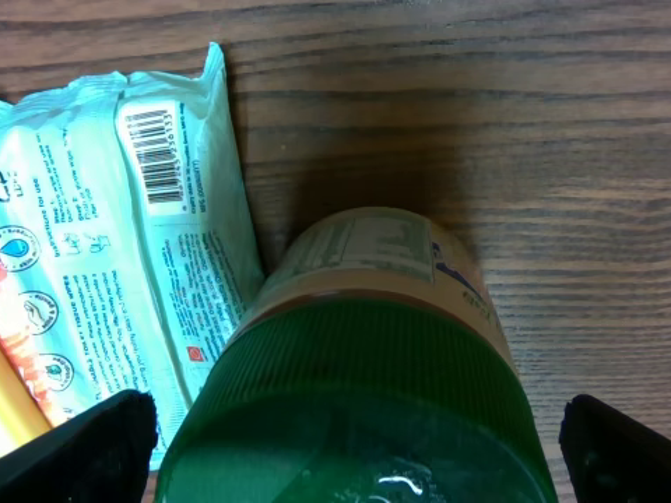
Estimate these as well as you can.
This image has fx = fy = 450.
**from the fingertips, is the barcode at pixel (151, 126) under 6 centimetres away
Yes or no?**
No

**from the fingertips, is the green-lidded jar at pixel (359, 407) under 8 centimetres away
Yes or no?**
Yes

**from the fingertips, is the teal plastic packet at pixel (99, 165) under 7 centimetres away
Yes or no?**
No

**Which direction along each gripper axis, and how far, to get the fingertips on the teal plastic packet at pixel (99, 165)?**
7.0 centimetres to the left, 4.2 centimetres up, 4.6 centimetres forward

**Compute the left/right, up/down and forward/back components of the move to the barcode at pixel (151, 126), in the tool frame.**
5.5 centimetres to the left, 5.2 centimetres up, 4.8 centimetres forward

